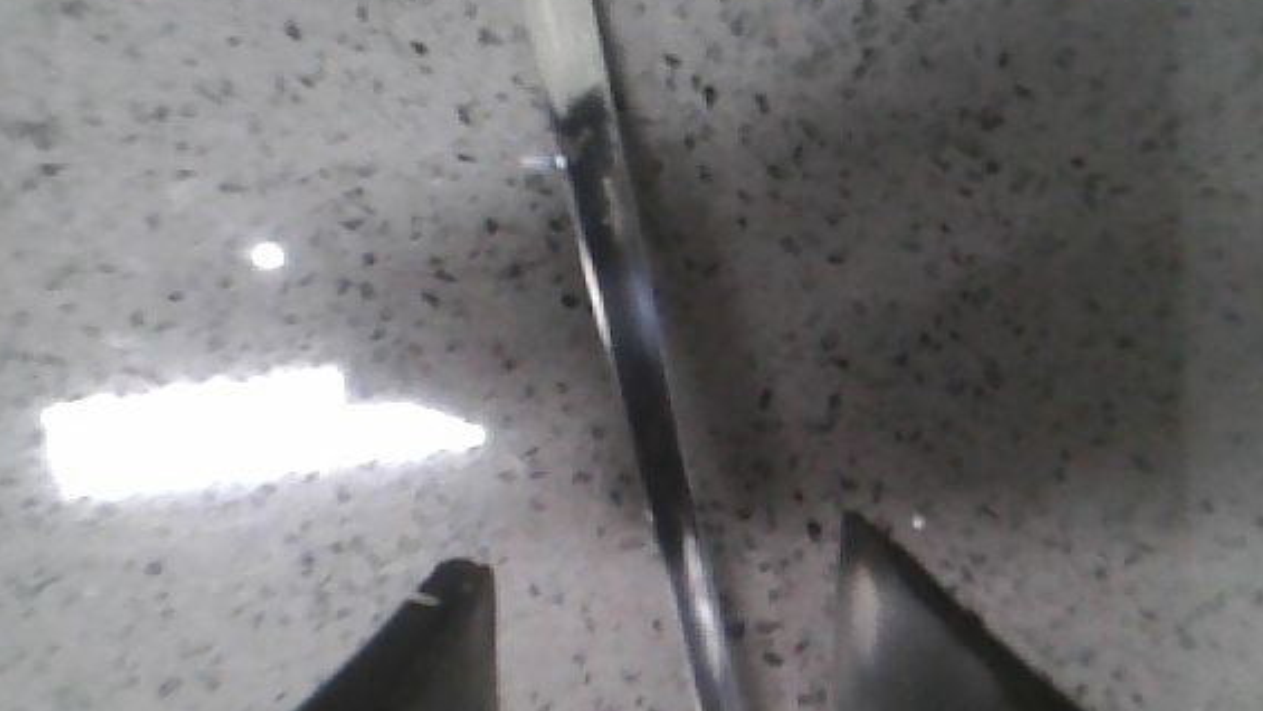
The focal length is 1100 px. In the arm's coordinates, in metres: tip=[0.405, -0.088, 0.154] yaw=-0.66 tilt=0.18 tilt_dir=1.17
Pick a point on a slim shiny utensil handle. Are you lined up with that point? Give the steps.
Slim shiny utensil handle: at (562, 23)
Spot straight below the gripper: (690, 508)
Gap right in the picture ≈ -0.015 m
Gap up in the picture ≈ 0.067 m
Picture right, in the arm's axes = (cos(yaw), sin(yaw)) = (cos(-0.66), sin(-0.66)) = (0.790, -0.613)
Picture up, in the arm's axes = (-sin(yaw), cos(yaw)) = (0.613, 0.790)
Move = gap right * picture right + gap up * picture up = -0.015 * (0.790, -0.613) + 0.067 * (0.613, 0.790) = (0.029, 0.062) m
Goal = tip + move = (0.405, -0.088) + (0.029, 0.062) = (0.434, -0.026) m
Distance to move = sqrt(0.029^2 + 0.062^2) = 0.068 m
Lined up (within 0.02 m)? 0.068 >= 0.02, so no
